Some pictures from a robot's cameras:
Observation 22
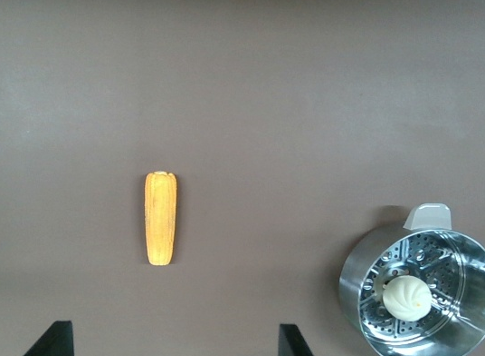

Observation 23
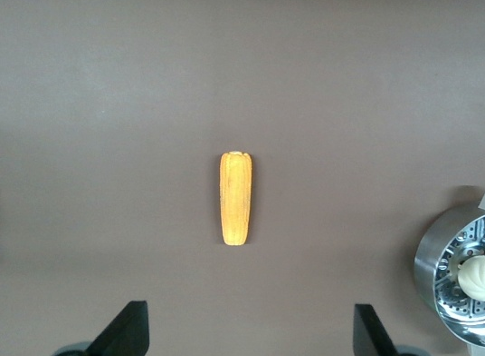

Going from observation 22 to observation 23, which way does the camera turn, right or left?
Left
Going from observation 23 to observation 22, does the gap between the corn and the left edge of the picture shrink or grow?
Shrink
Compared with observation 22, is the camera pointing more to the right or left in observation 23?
Left
